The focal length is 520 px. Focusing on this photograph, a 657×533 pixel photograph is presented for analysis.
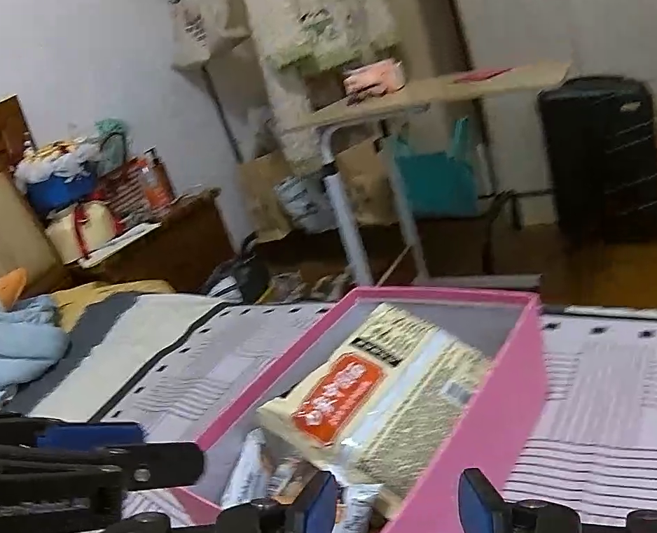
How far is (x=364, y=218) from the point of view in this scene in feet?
5.73

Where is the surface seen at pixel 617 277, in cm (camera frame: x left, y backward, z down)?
(-82.4, -135.3, 0.4)

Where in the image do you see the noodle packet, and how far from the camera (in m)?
(374,399), 0.368 m

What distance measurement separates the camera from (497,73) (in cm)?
110.5

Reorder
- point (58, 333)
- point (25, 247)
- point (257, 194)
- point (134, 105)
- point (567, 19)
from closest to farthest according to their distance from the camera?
point (58, 333), point (25, 247), point (567, 19), point (134, 105), point (257, 194)

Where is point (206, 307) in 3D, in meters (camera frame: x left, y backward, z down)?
(0.223, -0.940, 0.069)

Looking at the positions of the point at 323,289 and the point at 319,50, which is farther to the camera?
the point at 323,289

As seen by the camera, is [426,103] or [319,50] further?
[319,50]

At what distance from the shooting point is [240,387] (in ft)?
2.10

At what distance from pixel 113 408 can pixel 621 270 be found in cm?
136.1

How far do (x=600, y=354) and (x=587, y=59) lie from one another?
1.37 m

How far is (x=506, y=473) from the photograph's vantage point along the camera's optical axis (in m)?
0.37

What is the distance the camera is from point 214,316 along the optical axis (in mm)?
894

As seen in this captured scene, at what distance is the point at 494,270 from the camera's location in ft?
5.20

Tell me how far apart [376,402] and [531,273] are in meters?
1.28

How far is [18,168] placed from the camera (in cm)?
123.3

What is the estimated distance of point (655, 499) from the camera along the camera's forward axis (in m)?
0.30

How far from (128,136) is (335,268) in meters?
0.84
